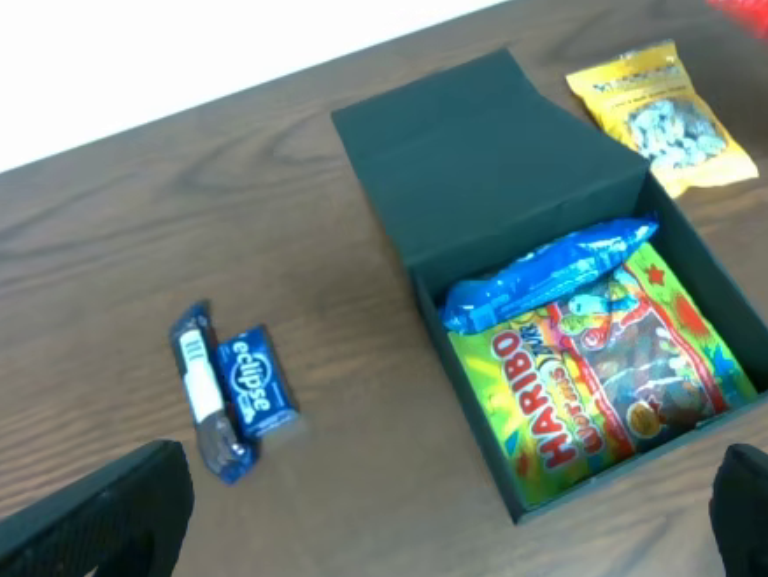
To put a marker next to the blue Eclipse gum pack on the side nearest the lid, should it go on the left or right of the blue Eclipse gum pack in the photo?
right
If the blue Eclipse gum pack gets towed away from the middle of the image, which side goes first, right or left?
left
